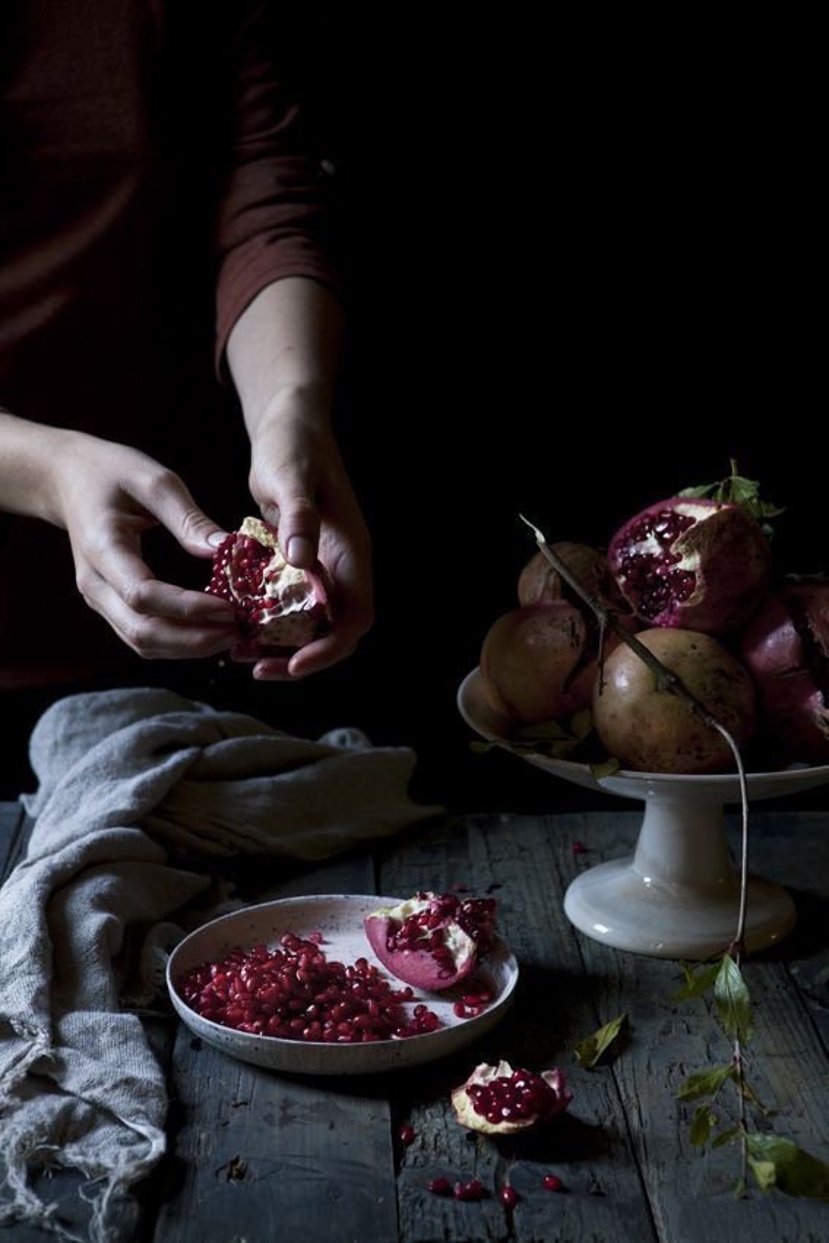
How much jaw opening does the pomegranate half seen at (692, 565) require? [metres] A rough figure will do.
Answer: About 0.1 metres.
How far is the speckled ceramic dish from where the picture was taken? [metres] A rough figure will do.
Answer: About 1.3 metres.
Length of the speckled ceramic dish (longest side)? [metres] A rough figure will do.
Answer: About 0.2 metres.
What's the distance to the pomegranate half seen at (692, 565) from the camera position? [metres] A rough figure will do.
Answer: About 1.3 metres.
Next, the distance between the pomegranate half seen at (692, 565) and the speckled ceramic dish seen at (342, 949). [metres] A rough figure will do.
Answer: About 0.3 metres.
